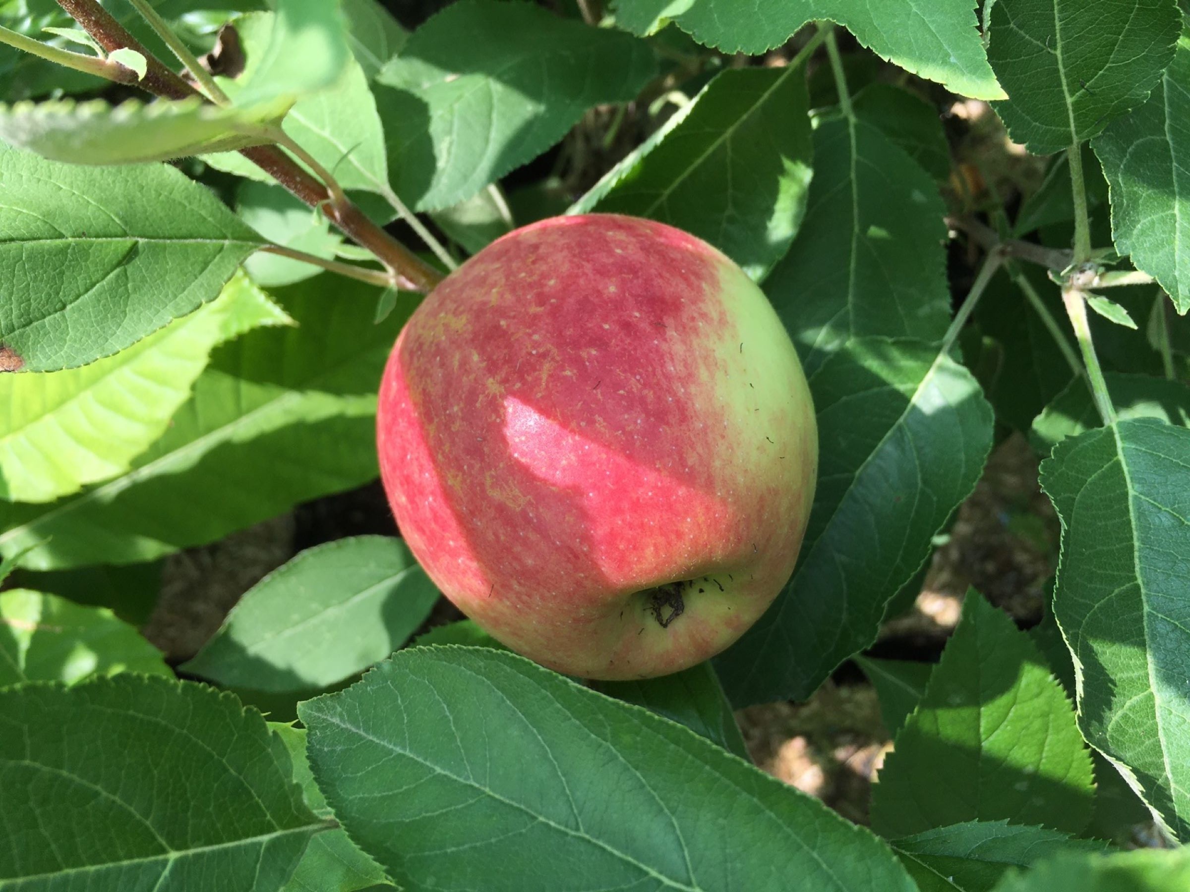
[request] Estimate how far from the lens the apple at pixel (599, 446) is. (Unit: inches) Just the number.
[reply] 8.0
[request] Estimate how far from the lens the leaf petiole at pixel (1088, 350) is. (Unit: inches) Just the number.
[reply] 9.6
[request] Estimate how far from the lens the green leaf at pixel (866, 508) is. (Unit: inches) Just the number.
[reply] 9.7
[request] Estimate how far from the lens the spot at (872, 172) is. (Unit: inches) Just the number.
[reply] 10.5
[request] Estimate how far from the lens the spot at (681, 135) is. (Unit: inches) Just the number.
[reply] 9.9
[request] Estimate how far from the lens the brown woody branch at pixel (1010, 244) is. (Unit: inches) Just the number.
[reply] 10.7
